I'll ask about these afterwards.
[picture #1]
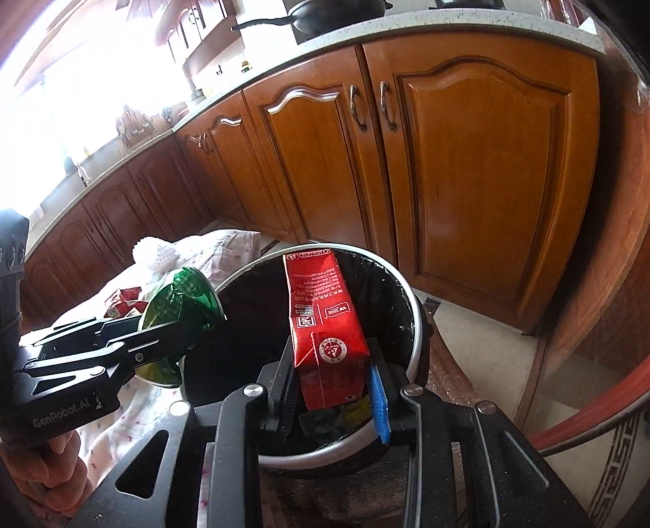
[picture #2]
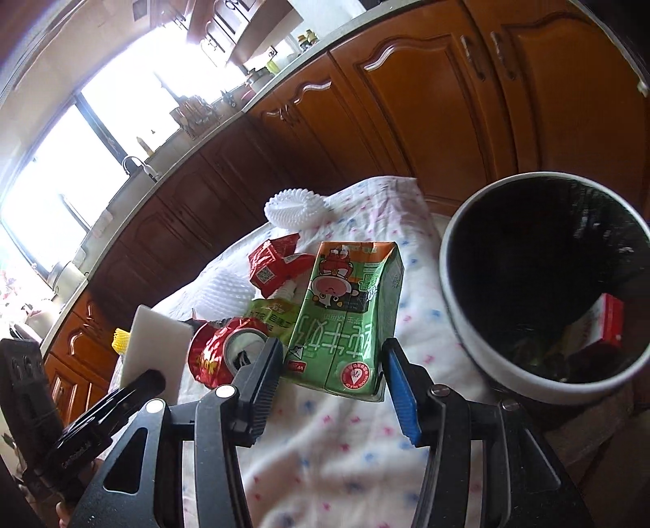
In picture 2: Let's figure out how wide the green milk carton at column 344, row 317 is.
around 5.0 cm

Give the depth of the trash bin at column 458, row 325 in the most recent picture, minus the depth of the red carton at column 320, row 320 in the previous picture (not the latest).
2.7 cm

